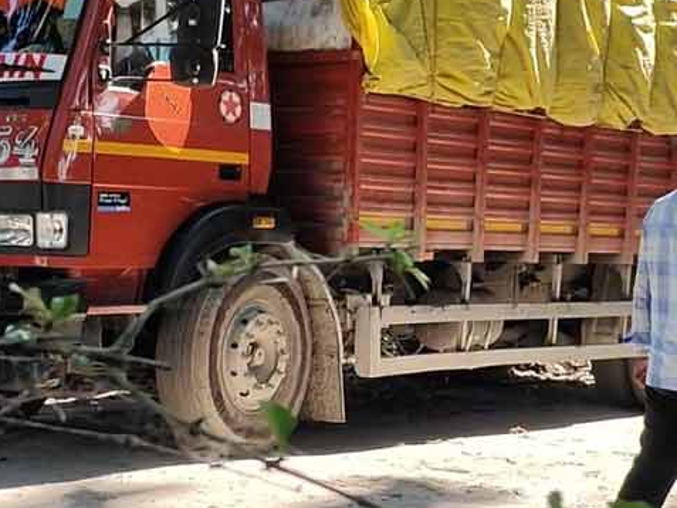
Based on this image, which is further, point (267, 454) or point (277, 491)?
point (277, 491)

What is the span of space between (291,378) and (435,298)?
1.41 meters

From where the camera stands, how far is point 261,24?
7660 mm

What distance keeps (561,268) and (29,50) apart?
14.4 feet

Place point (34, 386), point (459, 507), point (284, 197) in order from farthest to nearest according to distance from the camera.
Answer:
1. point (284, 197)
2. point (459, 507)
3. point (34, 386)

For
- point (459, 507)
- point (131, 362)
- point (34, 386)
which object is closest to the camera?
point (131, 362)

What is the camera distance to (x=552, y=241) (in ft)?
30.4

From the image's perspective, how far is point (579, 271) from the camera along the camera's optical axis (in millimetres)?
10043

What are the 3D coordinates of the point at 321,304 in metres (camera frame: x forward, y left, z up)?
(7.88, 0.10, -0.30)

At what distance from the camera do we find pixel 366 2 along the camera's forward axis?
7.60m

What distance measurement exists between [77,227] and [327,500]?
73.2 inches

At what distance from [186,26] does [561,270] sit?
3830 millimetres

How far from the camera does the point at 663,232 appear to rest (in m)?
4.73

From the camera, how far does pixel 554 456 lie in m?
7.98

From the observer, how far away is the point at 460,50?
26.7ft

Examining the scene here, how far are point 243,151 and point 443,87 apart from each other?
4.68ft

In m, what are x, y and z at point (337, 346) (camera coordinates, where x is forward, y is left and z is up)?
(7.82, 0.01, -0.55)

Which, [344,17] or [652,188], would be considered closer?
[344,17]

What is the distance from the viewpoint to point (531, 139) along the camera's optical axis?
29.7 ft

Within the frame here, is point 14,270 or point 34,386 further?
point 14,270

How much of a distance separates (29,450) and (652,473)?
403 centimetres

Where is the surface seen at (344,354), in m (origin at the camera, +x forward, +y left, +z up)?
(8.06, -0.03, -0.61)

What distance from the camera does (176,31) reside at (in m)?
7.02
